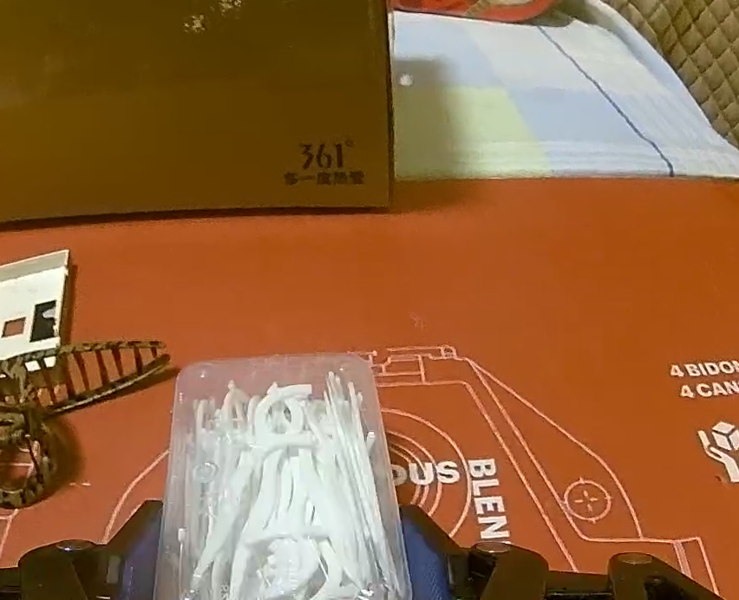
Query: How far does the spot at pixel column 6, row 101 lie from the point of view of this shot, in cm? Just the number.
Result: 26.9
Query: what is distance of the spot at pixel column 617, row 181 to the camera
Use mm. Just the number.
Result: 338
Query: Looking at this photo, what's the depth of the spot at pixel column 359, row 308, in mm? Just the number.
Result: 256
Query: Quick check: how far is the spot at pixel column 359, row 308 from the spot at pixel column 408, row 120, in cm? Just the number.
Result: 18.2
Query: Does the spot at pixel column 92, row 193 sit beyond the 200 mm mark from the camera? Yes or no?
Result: yes
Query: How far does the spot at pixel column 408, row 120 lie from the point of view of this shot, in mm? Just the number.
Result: 394
